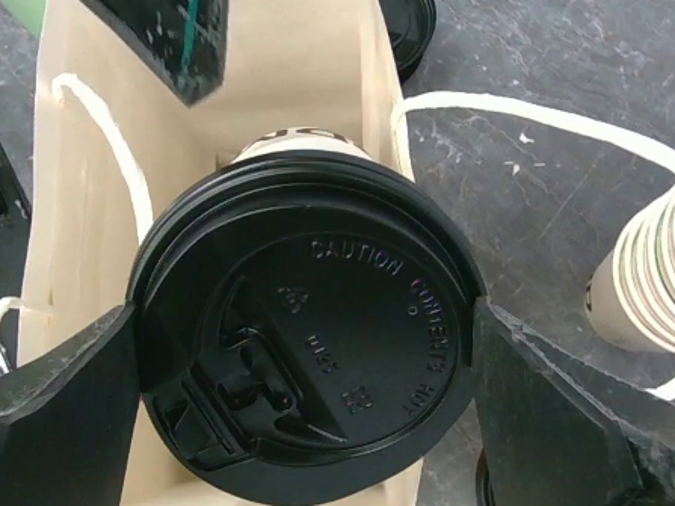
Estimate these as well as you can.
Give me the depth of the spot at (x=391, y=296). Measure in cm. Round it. 14
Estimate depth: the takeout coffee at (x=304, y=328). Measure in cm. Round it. 15
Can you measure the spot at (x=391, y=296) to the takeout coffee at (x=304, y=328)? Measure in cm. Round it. 2
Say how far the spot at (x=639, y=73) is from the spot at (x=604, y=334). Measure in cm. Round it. 20
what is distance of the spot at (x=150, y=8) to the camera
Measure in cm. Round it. 16
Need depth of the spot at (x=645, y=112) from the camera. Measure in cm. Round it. 49
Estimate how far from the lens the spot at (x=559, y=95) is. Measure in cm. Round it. 49
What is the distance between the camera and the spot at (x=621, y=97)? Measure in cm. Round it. 49
